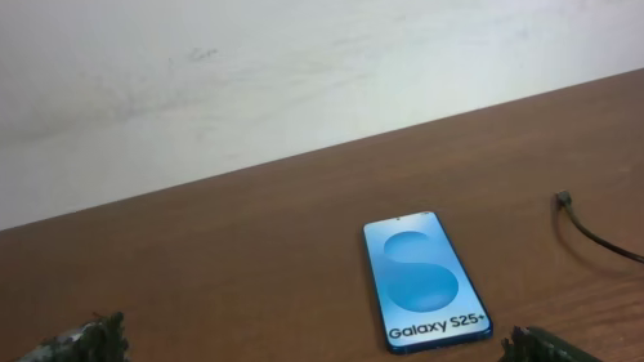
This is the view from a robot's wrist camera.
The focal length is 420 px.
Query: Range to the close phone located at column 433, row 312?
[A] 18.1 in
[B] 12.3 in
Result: [B]
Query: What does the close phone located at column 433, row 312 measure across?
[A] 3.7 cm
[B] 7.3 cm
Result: [B]
